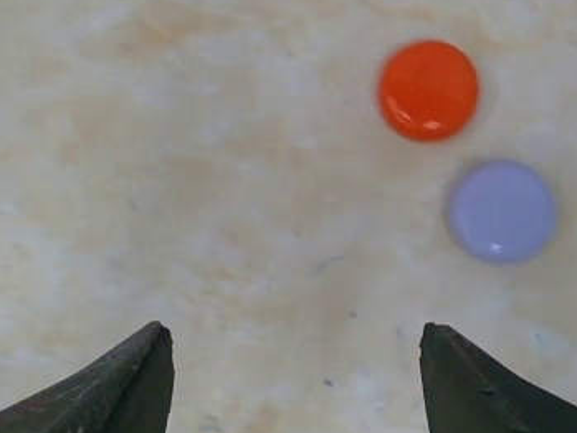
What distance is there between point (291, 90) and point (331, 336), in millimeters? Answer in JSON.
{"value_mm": 124}
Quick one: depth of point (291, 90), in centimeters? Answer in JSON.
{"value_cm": 33.0}
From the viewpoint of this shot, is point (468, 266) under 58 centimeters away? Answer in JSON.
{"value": true}
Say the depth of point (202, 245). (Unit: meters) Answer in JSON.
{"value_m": 0.325}
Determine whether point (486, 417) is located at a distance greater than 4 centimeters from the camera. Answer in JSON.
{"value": true}
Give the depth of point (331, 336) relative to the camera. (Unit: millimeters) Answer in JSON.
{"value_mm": 314}
